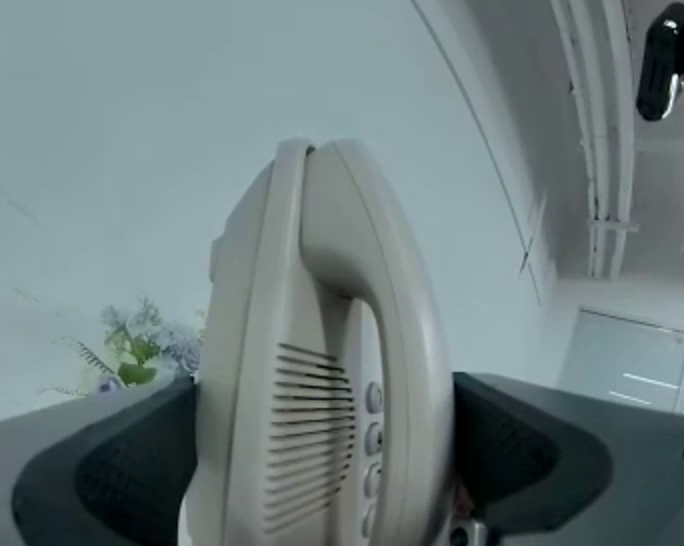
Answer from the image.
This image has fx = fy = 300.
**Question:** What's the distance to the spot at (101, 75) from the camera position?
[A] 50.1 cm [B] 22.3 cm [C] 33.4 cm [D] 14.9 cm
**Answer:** C

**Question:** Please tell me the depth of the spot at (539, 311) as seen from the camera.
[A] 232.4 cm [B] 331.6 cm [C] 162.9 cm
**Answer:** A

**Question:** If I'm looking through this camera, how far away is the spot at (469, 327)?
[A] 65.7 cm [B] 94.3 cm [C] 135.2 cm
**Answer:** C

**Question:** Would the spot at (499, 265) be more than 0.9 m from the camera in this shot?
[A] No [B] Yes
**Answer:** B

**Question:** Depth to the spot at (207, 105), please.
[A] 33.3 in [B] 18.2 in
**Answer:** B

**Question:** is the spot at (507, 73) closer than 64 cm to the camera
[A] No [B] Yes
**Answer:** A

